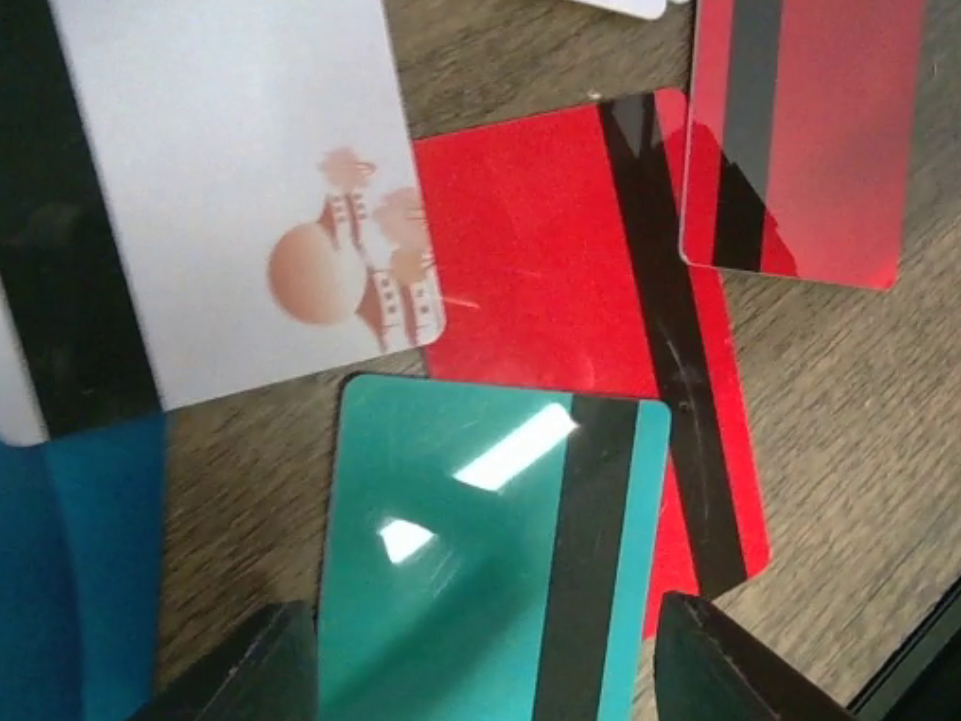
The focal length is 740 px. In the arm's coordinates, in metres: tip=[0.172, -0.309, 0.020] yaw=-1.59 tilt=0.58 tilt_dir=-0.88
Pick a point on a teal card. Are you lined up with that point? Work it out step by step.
Teal card: at (494, 527)
Going straight down, the gripper lands at: (446, 608)
Error right in the image ~ 0.008 m
Error up in the image ~ 0.011 m
Image right, in the arm's axes = (cos(yaw), sin(yaw)) = (cos(-1.59), sin(-1.59)) = (-0.019, -1.000)
Image up, in the arm's axes = (-sin(yaw), cos(yaw)) = (1.000, -0.019)
Move = error right * image right + error up * image up = 0.008 * (-0.019, -1.000) + 0.011 * (1.000, -0.019) = (0.011, -0.008) m
New position = tip + move = (0.172, -0.309) + (0.011, -0.008) = (0.183, -0.317) m
Distance to move = sqrt(0.011**2 + (-0.008)**2) = 0.014 m
Lined up (within 0.02 m)? 0.014 < 0.02, so yes
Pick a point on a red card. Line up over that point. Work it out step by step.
Red card: at (570, 290)
Going straight down, the gripper lands at: (446, 608)
Error right in the image ~ 0.020 m
Error up in the image ~ 0.045 m
Image right, in the arm's axes = (cos(yaw), sin(yaw)) = (cos(-1.59), sin(-1.59)) = (-0.019, -1.000)
Image up, in the arm's axes = (-sin(yaw), cos(yaw)) = (1.000, -0.019)
Move = error right * image right + error up * image up = 0.020 * (-0.019, -1.000) + 0.045 * (1.000, -0.019) = (0.045, -0.021) m
New position = tip + move = (0.172, -0.309) + (0.045, -0.021) = (0.217, -0.330) m
Distance to move = sqrt(0.045**2 + (-0.021)**2) = 0.050 m
Lined up before the move (within 0.02 m)? 0.050 >= 0.02, so no
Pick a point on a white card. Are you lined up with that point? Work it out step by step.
White card: at (229, 65)
Going straight down, the gripper lands at: (446, 608)
Error right in the image ~ -0.028 m
Error up in the image ~ 0.071 m
Image right, in the arm's axes = (cos(yaw), sin(yaw)) = (cos(-1.59), sin(-1.59)) = (-0.019, -1.000)
Image up, in the arm's axes = (-sin(yaw), cos(yaw)) = (1.000, -0.019)
Move = error right * image right + error up * image up = -0.028 * (-0.019, -1.000) + 0.071 * (1.000, -0.019) = (0.072, 0.027) m
New position = tip + move = (0.172, -0.309) + (0.072, 0.027) = (0.244, -0.282) m
Distance to move = sqrt(0.072**2 + 0.027**2) = 0.077 m
Lined up (within 0.02 m)? 0.077 >= 0.02, so no
